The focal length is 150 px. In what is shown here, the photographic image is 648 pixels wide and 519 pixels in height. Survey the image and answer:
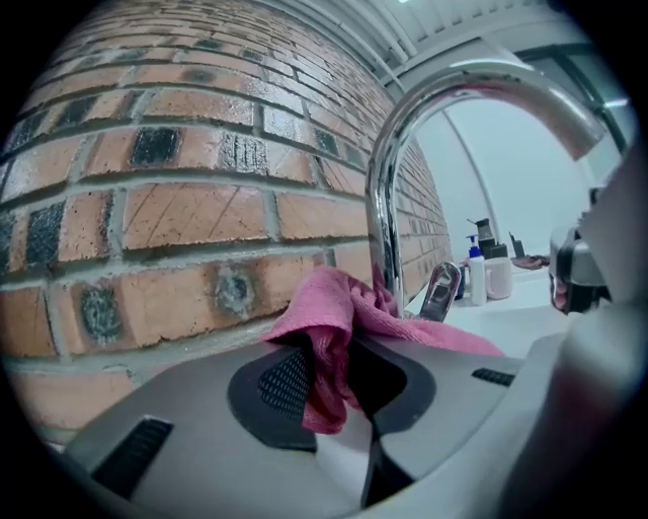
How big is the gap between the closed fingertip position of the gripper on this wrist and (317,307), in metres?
0.031

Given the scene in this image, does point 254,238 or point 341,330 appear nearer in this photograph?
point 341,330

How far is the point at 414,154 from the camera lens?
27.87 inches

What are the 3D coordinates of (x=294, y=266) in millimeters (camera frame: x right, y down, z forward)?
(-29, 7, 138)

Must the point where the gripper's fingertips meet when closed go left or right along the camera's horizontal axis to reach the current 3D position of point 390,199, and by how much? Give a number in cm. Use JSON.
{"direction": "right", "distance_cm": 3.8}

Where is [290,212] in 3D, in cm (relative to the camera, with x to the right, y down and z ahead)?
(-3.4, -4.4, 14.2)

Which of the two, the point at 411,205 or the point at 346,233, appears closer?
the point at 346,233

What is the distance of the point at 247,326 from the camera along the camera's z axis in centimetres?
10.3

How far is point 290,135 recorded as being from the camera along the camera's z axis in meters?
0.153

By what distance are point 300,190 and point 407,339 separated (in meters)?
0.162

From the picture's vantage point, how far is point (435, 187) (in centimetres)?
108.9

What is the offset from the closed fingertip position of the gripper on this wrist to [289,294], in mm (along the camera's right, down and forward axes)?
(-40, -21, 20)

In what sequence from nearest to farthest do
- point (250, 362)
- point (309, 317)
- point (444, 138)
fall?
point (250, 362)
point (309, 317)
point (444, 138)

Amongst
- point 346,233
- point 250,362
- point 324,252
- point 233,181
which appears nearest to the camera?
point 250,362

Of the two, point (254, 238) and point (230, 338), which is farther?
point (254, 238)

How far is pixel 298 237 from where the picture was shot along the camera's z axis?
144 mm

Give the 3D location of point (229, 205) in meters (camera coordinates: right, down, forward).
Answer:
(-0.076, -0.042, 0.105)

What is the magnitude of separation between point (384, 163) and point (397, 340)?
0.115 meters

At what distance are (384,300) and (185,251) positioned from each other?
0.152 metres

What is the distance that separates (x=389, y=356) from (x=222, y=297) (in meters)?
0.112

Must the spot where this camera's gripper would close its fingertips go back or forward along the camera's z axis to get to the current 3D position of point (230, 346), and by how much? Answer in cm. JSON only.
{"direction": "back", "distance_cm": 1.8}

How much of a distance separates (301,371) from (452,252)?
1.472m

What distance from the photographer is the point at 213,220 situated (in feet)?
0.316

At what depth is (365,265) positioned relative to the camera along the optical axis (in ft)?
0.691

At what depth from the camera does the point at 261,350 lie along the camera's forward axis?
7.3 cm

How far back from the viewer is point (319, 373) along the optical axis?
0.095 m

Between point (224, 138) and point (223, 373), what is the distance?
6.90 inches
